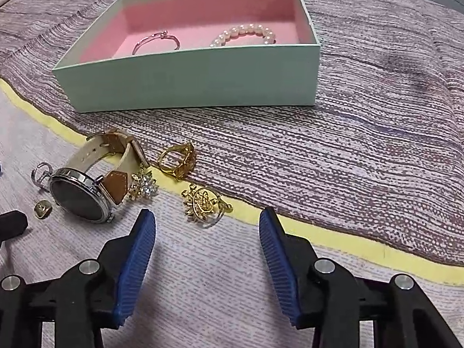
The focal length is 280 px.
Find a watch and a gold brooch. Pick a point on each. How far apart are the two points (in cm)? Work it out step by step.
Watch: at (89, 198), depth ≈ 13.4 cm
Gold brooch: at (200, 200), depth ≈ 14.9 cm
Gap in the image plane ≈ 5.8 cm
Depth gap = 14.9 − 13.4 = 1.5 cm
Distance = √(gap in the image plane² + depth gap²) = √(5.8² + 1.5²) = 6.0 cm
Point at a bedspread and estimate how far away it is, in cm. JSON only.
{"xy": [426, 163], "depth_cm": 13.6}
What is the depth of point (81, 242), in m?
0.140
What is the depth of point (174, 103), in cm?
20.3
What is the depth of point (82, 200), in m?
0.138
